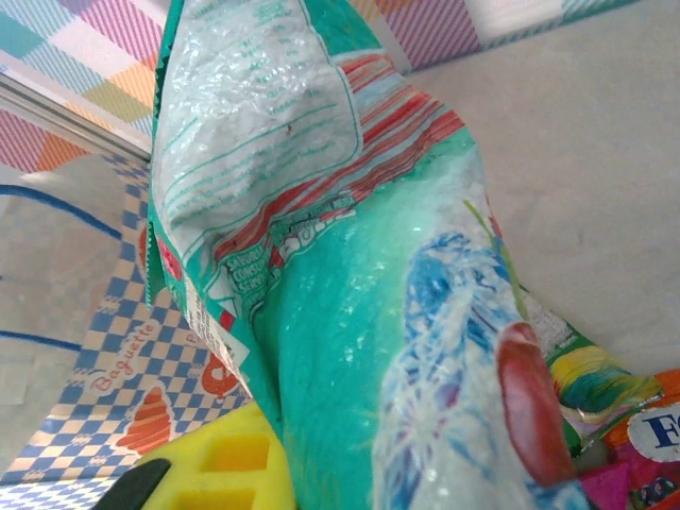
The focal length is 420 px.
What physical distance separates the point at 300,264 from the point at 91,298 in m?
0.23

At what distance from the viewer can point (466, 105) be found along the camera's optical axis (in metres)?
0.47

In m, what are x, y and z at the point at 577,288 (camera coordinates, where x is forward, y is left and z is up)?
(0.358, -0.209, -0.028)

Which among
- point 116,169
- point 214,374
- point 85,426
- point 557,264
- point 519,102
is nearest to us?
point 85,426

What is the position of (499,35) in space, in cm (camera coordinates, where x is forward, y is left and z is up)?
(47.9, -19.1, 25.6)

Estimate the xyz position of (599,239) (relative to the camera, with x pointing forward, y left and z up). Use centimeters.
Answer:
(36.0, -23.0, 1.5)

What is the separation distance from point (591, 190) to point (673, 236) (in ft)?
0.24

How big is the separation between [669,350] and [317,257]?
14.28 inches

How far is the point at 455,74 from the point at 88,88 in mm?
578

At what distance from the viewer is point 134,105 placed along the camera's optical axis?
2.316ft

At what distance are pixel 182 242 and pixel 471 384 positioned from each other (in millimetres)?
44

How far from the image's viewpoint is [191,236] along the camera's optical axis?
0.06 m

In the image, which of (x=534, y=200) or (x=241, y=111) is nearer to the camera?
(x=241, y=111)

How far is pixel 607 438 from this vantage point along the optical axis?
0.31 metres

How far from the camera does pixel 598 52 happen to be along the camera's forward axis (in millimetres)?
409

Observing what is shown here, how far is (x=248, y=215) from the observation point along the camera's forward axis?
6.4cm

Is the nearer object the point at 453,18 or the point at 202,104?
the point at 202,104

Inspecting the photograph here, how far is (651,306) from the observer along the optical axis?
1.070ft

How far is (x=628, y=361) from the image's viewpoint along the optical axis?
32.3cm

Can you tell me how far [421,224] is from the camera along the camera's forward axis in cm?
6.1

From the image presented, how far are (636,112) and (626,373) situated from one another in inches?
9.25

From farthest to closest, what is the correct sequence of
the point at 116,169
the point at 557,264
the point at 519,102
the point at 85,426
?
the point at 519,102, the point at 557,264, the point at 116,169, the point at 85,426

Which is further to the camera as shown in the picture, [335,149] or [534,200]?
[534,200]
